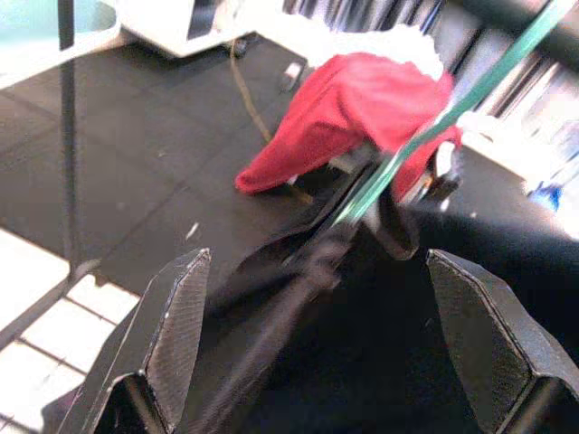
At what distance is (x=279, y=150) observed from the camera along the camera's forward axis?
1214mm

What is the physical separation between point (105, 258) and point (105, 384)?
96.3 cm

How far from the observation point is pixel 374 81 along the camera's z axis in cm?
122.7

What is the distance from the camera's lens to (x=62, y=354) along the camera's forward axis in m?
0.754

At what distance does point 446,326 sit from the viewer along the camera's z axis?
9.9cm

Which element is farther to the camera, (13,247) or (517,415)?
(13,247)

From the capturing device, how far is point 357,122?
3.663ft

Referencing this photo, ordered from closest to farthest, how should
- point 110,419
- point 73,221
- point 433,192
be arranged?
1. point 110,419
2. point 73,221
3. point 433,192

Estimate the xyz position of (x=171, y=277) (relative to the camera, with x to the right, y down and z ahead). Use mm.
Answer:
(-28, 17, 88)

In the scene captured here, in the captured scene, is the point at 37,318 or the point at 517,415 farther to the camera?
the point at 37,318

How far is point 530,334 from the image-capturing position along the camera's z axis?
0.072m

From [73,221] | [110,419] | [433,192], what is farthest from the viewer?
[433,192]

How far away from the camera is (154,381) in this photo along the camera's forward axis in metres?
0.067

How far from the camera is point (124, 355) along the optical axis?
68 millimetres

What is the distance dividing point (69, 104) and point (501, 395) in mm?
674

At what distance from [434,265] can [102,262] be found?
95.9cm

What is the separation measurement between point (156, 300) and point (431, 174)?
1151 millimetres

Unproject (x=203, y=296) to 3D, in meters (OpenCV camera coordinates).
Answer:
(-0.024, 0.024, 0.101)

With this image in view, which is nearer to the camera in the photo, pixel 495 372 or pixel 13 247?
pixel 495 372

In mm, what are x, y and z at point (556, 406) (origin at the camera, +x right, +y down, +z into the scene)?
(49, 36, 65)

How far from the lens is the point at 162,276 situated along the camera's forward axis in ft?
0.294

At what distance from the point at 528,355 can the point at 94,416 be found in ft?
0.259
